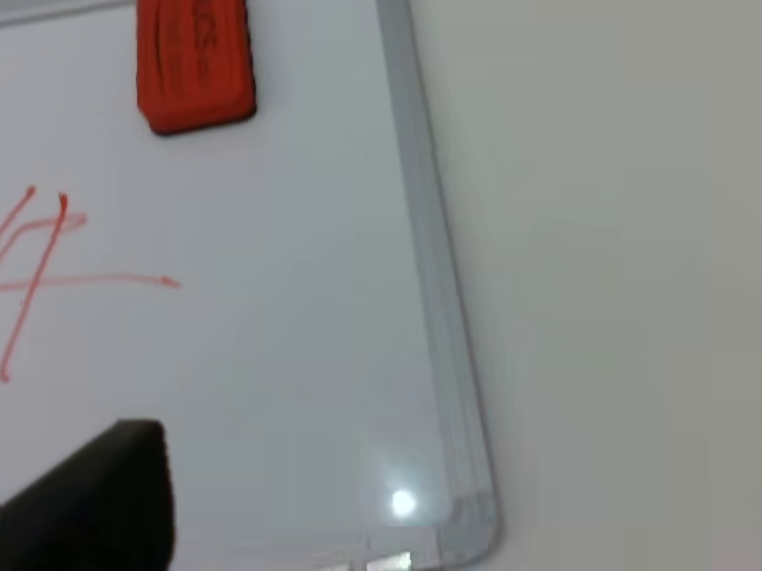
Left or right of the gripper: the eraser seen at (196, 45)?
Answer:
left
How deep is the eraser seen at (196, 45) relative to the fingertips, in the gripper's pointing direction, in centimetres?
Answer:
35.6 centimetres
